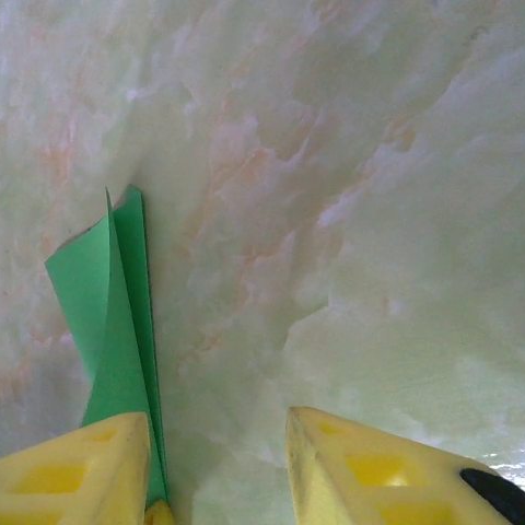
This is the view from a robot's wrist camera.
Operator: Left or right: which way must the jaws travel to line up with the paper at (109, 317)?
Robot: left
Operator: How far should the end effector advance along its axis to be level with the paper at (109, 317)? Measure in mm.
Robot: roughly 99 millimetres
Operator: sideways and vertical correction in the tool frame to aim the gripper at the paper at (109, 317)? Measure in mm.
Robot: 48 millimetres to the left / 33 millimetres down
